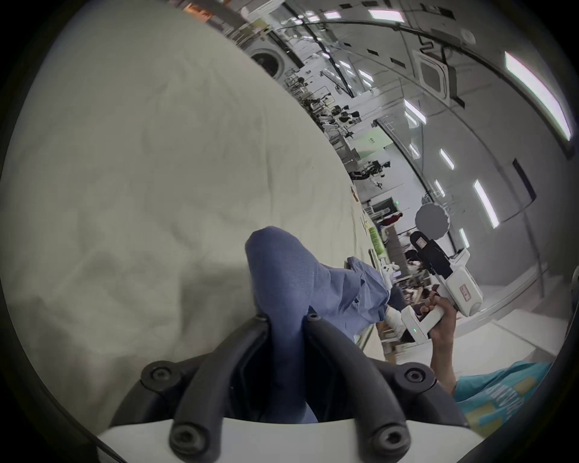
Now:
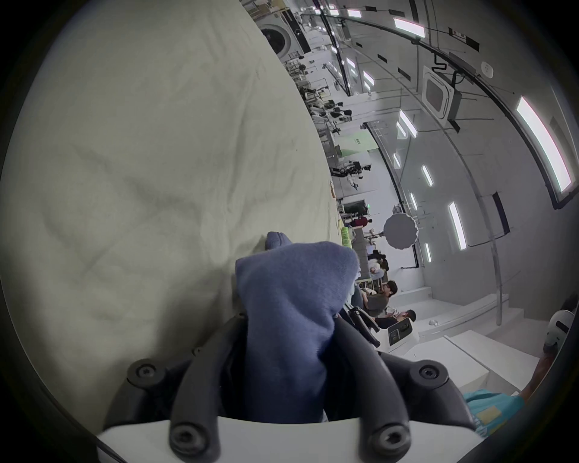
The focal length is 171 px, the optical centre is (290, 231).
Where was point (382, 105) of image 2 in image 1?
[386, 99]
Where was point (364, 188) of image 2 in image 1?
[388, 185]
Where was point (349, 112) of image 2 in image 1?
[357, 114]
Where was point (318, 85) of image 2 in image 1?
[321, 94]
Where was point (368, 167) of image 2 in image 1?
[388, 164]
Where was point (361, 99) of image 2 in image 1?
[364, 98]
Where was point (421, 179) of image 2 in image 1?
[442, 164]
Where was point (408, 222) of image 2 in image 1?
[437, 211]
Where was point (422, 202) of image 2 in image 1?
[448, 187]
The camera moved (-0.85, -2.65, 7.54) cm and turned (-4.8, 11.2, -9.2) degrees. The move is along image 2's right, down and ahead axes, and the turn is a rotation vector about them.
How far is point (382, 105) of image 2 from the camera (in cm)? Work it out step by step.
Match in image 1: (386, 99)
Lens distortion: too large to triangulate
Depth by eye ≈ 516.0 cm
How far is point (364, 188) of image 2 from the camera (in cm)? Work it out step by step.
Match in image 1: (388, 185)
Lens distortion: too large to triangulate
Depth by eye ≈ 468.1 cm
